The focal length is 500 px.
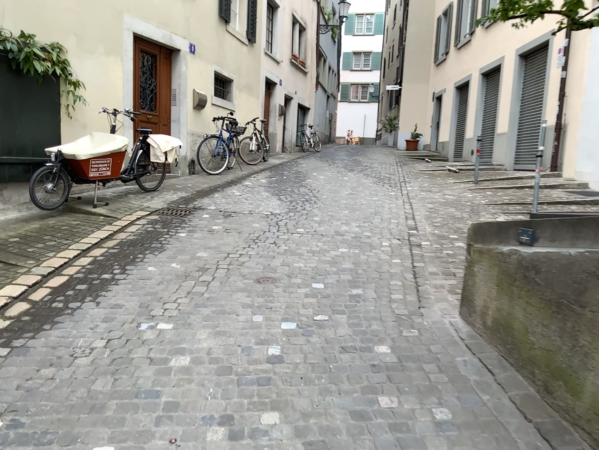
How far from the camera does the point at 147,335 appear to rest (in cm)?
297

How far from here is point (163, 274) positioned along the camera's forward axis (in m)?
3.96

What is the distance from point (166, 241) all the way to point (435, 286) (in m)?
2.56

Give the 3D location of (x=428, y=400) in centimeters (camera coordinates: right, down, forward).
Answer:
(63, 83, 236)

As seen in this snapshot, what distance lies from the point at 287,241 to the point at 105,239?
5.75 ft

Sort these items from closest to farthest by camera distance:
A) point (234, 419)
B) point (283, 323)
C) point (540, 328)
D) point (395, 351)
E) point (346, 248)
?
point (234, 419) < point (540, 328) < point (395, 351) < point (283, 323) < point (346, 248)

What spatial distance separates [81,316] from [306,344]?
4.85ft

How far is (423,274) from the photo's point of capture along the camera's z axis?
4051mm

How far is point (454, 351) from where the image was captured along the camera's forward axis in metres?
2.78

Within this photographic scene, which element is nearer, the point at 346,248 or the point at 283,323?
the point at 283,323

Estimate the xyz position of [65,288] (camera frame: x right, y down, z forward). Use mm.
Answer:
(-1671, 459, 3639)

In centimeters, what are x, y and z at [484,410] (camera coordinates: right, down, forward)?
(87, 85, 229)

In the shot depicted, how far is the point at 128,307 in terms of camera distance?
11.0 feet

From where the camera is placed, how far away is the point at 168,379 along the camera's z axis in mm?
2512

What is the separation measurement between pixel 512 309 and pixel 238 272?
2126 millimetres

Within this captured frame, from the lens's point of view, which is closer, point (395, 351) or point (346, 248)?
point (395, 351)

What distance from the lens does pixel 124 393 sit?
7.83 feet

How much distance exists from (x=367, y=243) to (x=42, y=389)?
3.22 meters

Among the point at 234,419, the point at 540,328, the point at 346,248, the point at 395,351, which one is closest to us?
the point at 234,419

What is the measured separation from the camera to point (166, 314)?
326cm

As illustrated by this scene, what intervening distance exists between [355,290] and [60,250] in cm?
263

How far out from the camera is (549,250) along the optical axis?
238 centimetres

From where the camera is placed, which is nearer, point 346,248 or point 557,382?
point 557,382
